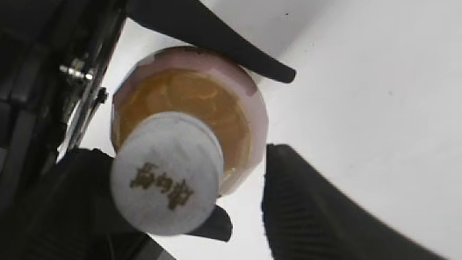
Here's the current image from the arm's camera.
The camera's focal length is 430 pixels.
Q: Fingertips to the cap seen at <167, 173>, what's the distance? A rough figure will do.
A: 2 cm.
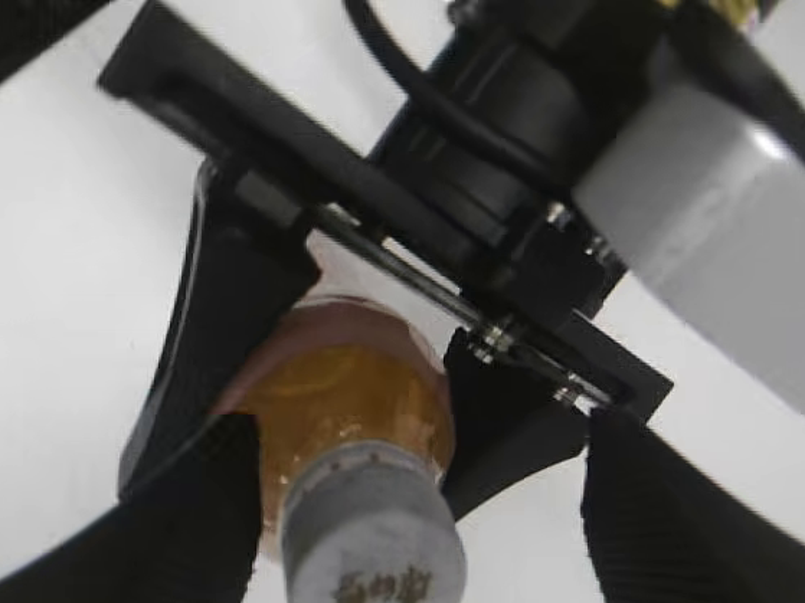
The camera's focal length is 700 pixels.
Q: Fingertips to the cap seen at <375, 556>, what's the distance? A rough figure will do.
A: 2 cm.
